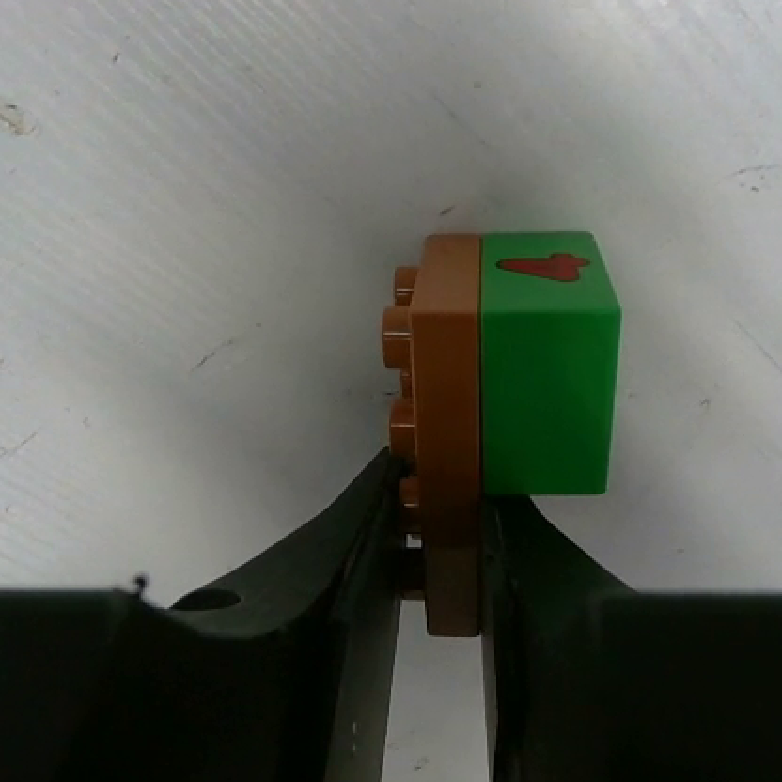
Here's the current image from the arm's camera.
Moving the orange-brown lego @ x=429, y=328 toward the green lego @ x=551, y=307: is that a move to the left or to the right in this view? right
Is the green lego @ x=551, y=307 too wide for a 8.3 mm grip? yes
